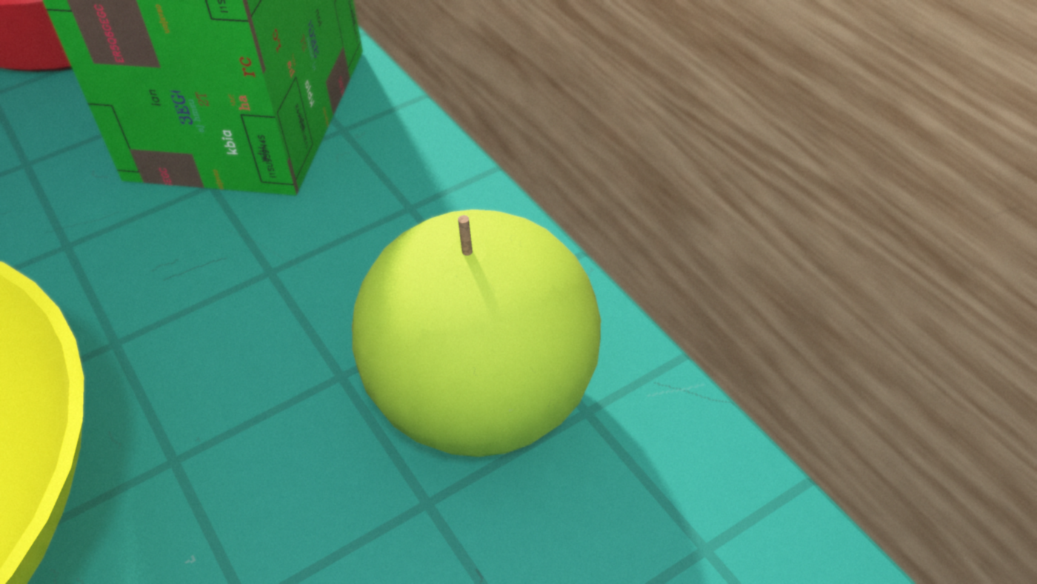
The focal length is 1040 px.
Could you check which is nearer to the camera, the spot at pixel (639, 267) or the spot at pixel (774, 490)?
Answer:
The spot at pixel (774, 490)
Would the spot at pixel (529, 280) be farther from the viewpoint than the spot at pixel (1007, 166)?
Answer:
No
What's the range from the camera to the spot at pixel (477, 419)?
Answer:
Roughly 23.0 centimeters
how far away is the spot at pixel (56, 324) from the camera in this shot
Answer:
Roughly 24.1 centimeters
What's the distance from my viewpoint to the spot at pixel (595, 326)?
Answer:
Roughly 24.4 centimeters
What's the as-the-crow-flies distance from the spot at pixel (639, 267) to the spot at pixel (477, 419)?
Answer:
Roughly 61.1 centimeters
